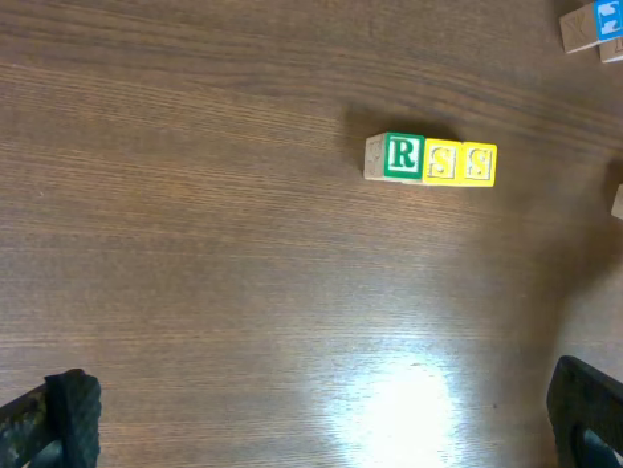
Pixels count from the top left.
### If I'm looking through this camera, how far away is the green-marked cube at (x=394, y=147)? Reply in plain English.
The distance between the lens and the green-marked cube at (x=394, y=147) is 11.3 in.

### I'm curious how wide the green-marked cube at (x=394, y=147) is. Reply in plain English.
From the image, the width of the green-marked cube at (x=394, y=147) is estimated at 1.6 in.

